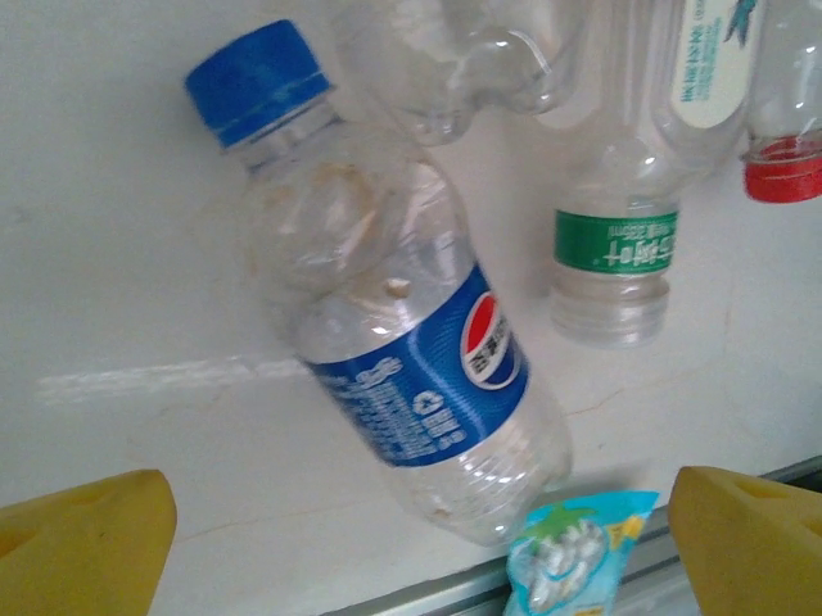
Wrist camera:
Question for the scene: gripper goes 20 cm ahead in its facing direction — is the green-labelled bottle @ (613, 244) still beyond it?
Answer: no
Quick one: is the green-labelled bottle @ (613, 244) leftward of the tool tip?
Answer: no
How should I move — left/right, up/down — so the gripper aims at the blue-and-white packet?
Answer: 7.6 cm to the right and 14.2 cm down
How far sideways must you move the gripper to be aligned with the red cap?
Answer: 14.5 cm to the right
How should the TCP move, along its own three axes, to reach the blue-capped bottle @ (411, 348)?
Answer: 0.2 cm to the left, 1.0 cm up and 3.6 cm forward
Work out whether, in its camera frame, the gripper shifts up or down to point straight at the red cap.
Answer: up
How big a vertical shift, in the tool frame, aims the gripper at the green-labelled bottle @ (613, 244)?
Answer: 2.0 cm up
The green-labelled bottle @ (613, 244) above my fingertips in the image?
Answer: yes
